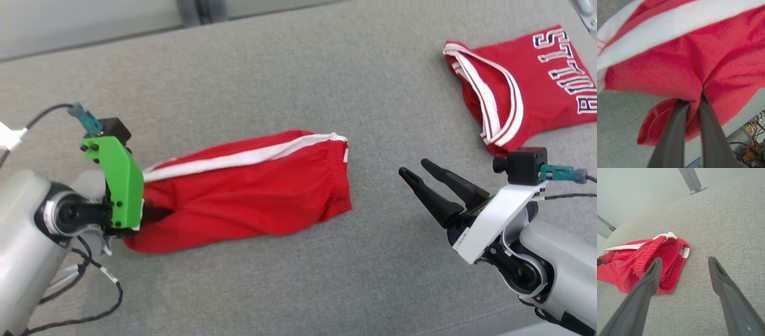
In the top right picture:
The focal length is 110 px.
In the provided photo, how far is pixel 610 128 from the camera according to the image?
0.12m

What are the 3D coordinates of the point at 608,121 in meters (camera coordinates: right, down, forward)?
(-0.073, 0.038, 0.120)

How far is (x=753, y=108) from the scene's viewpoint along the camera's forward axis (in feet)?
0.73

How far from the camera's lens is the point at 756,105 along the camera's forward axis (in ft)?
0.74

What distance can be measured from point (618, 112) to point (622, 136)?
1.28 inches

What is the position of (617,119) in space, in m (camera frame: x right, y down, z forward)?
(-0.065, 0.036, 0.122)

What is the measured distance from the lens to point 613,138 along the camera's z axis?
12.9 centimetres

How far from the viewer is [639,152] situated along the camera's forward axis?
0.15m

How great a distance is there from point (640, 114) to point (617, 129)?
0.092ft

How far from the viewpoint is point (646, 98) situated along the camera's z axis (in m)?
0.12

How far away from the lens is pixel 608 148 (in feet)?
0.43

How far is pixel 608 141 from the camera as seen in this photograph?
0.421 feet

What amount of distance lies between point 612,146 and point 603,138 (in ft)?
0.05

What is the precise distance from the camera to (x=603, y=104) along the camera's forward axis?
0.11 m

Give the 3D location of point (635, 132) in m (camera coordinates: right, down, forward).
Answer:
(-0.052, 0.055, 0.135)
